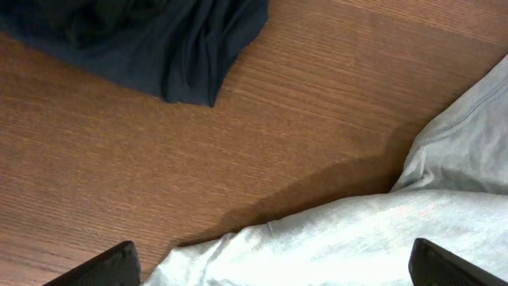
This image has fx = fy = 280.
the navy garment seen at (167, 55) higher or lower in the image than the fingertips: Higher.
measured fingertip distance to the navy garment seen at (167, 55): 16.5 centimeters.
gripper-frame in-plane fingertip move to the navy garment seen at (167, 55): 7.6 centimeters left, 4.9 centimeters up.
